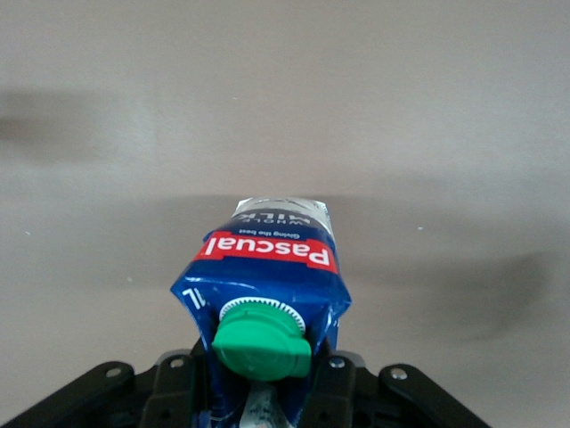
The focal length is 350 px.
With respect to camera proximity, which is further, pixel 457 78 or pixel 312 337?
pixel 457 78

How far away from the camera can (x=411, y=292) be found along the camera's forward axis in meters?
0.415

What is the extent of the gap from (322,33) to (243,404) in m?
0.358

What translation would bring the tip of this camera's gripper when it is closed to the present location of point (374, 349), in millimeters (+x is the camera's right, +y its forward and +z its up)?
(118, 261, -101)

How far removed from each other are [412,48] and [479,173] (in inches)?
6.26

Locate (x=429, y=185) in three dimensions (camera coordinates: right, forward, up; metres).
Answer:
(0.163, 0.395, 0.037)

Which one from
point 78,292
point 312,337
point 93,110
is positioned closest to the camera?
point 312,337

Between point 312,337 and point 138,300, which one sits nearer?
point 312,337

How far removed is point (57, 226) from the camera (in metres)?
0.385

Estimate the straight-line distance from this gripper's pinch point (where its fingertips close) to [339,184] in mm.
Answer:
257

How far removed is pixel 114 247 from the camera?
1.285 feet

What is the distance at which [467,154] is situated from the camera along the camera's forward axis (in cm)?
39.1

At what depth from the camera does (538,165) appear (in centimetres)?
39.6

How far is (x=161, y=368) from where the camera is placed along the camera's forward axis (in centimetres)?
11.4

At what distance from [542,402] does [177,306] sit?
484 millimetres

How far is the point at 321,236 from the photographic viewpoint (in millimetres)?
160

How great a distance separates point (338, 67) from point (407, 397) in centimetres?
34.6

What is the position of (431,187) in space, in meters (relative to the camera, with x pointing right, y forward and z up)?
(0.165, 0.395, 0.035)

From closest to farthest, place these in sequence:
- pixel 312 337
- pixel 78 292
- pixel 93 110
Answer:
pixel 312 337 → pixel 93 110 → pixel 78 292

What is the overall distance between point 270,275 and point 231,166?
0.897 ft

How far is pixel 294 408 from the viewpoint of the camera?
0.128 meters

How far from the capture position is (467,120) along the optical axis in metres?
0.385

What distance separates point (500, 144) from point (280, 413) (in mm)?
390

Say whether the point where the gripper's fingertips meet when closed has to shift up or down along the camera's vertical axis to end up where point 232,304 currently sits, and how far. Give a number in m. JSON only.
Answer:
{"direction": "up", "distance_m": 0.031}

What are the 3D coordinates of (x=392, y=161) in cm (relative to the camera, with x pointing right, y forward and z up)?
(11.8, 38.9, 6.3)

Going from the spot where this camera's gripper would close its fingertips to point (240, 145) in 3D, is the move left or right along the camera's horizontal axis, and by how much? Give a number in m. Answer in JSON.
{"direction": "left", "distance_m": 0.041}

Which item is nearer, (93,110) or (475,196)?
(93,110)
